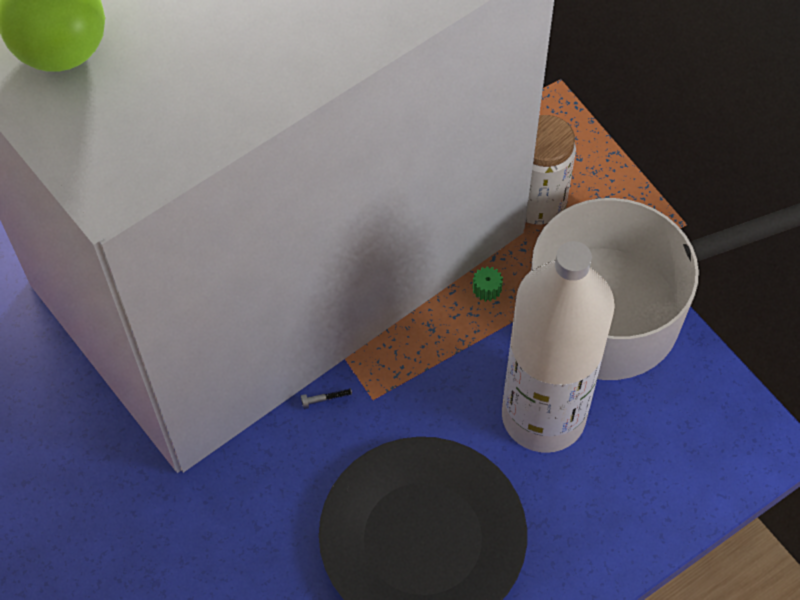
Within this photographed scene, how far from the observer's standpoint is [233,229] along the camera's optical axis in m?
1.159

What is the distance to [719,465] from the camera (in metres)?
1.428

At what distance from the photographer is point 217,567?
1377 mm

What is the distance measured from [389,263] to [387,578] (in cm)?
31.0

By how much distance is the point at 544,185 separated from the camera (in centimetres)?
150.2

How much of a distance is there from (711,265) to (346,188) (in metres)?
0.948

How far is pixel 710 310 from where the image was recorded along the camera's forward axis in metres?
2.112

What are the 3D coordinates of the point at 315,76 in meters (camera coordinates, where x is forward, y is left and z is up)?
(1.131, 0.068, 0.181)

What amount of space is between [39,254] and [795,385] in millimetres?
1150

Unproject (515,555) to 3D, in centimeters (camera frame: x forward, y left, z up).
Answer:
(136.3, -11.3, -24.9)

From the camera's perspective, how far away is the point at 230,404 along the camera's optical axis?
1387 mm

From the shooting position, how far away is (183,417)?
1.340 meters

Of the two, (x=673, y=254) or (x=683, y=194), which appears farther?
(x=683, y=194)

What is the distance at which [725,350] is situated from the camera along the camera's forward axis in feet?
4.903

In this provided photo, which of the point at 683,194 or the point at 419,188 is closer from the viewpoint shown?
the point at 419,188

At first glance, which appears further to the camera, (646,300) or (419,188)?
(646,300)

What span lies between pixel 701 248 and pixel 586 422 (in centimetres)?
21.6
